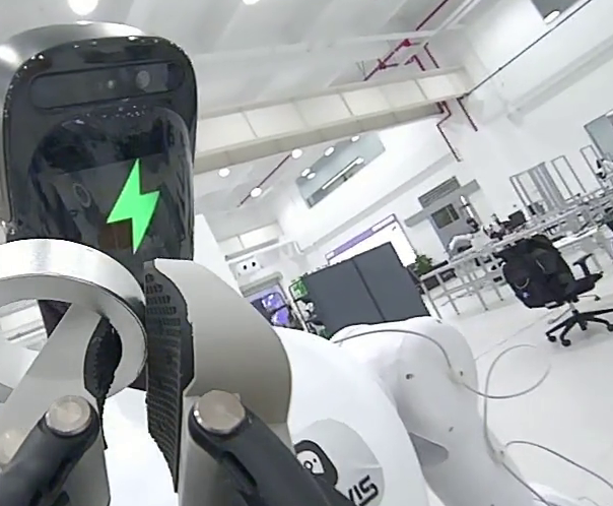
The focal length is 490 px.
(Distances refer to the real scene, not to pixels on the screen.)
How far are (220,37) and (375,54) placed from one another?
9.178 ft

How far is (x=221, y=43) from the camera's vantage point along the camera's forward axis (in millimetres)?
5529

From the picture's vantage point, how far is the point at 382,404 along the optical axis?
37.3 centimetres

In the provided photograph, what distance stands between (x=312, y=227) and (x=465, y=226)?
6.445ft

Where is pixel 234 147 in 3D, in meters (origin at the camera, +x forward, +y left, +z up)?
(6.106, 0.938, 1.308)

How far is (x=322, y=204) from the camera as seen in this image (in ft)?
23.55

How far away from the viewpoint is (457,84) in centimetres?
803.0

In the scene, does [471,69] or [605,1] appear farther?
[471,69]

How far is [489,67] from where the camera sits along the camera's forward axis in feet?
25.88

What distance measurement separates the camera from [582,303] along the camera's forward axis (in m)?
4.58

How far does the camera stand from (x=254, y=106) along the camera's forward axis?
21.614 feet

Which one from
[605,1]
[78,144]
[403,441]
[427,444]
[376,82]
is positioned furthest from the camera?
[376,82]

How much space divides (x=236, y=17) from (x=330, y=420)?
5.70 m

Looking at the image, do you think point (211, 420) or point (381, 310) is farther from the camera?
point (381, 310)

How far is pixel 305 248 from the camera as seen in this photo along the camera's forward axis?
7.02 m

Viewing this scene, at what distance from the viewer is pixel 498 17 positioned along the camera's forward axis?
303.29 inches

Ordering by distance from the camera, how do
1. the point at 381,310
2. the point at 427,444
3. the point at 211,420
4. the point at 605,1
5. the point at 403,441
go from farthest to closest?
1. the point at 605,1
2. the point at 381,310
3. the point at 427,444
4. the point at 403,441
5. the point at 211,420

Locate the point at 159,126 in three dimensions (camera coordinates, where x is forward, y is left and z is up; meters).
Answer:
(0.340, 0.106, 0.091)

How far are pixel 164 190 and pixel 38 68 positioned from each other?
0.387ft

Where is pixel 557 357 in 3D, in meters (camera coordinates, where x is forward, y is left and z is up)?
(4.089, -1.838, -0.786)

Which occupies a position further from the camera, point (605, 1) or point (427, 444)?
point (605, 1)

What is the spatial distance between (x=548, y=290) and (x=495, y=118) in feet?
13.93

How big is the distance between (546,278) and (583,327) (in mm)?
447
